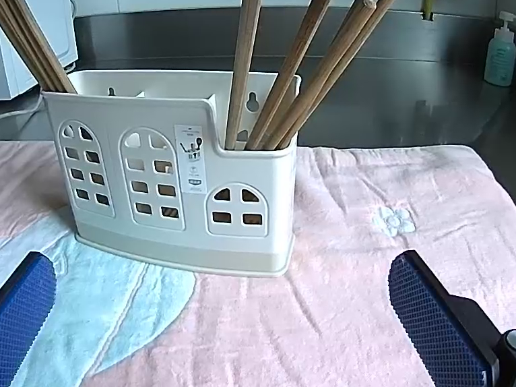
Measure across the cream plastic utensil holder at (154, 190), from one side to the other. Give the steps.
True span ≈ 15.7 cm
Opposite edges: (168, 265), (170, 70)
Span in pixels = sqrt((170 - 168)^2 + (265 - 70)^2) = 195 px
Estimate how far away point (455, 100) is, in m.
0.679
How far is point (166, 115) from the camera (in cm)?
26.9
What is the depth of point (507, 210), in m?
0.347
